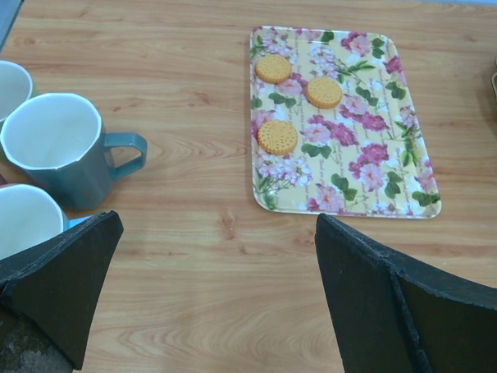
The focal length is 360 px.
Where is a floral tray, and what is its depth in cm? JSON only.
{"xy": [356, 171], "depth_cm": 42.2}
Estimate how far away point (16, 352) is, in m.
0.08
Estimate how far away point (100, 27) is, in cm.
52.4
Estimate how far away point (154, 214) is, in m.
0.39
